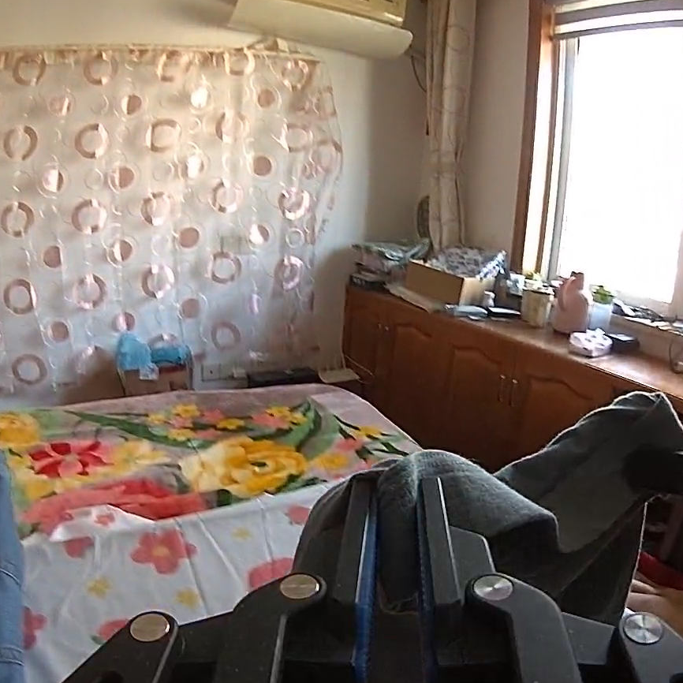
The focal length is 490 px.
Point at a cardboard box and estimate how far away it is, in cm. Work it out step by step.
Position in the image: (429, 281)
Endpoints: (405, 277), (483, 293)
Span in the image = √((483 - 405)² + (293 - 277)²) = 80 px
True span ≈ 34.0 cm
Depth = focal length × true span / span in the image = 490 × 34.0 / 80 = 208.2 cm
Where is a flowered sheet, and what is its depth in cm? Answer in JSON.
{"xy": [162, 456], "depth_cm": 105.9}
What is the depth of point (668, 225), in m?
1.559
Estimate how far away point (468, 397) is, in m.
1.815
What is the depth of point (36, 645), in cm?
26.9
